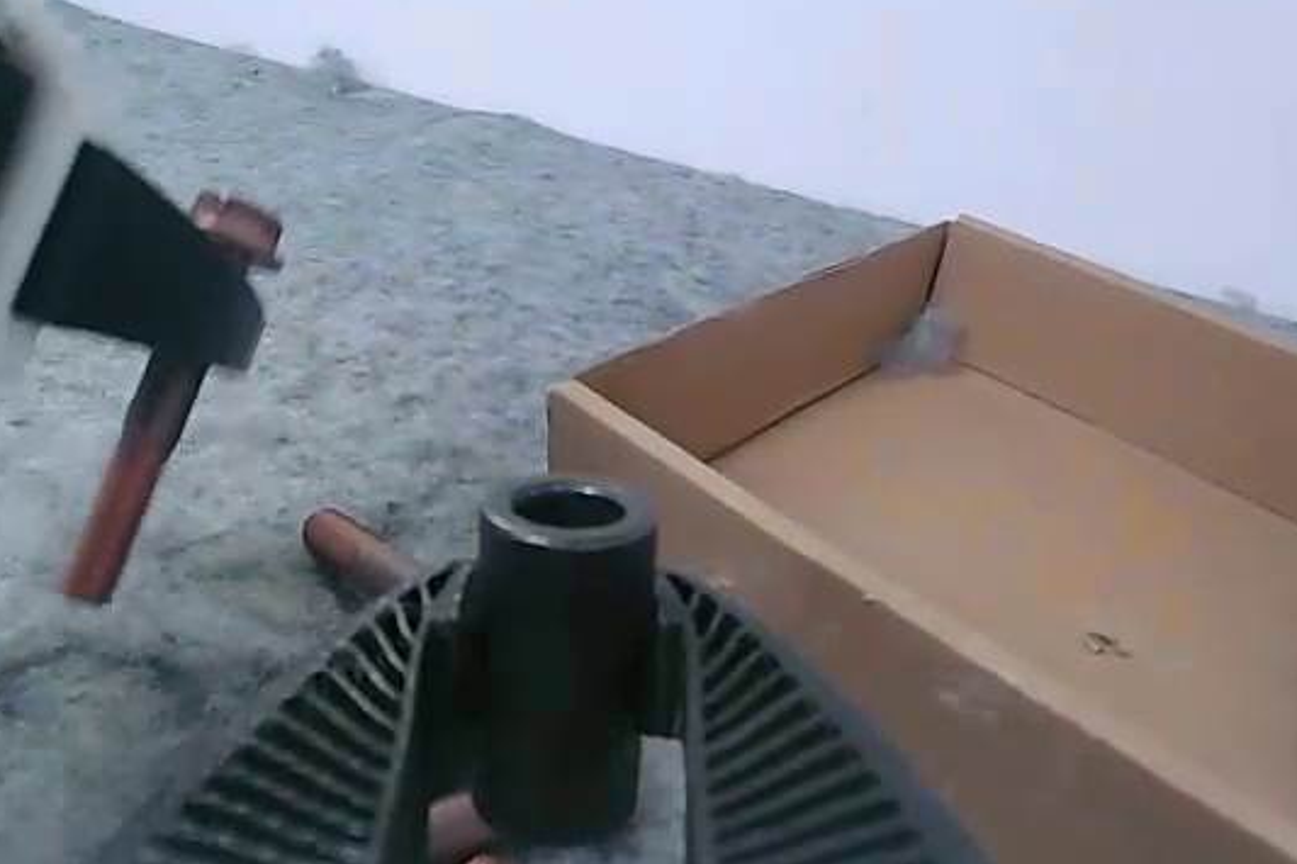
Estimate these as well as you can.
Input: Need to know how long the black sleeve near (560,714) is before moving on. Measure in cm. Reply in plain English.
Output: 3.9cm end to end.
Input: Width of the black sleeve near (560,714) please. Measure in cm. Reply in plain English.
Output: Maybe 2.1cm.
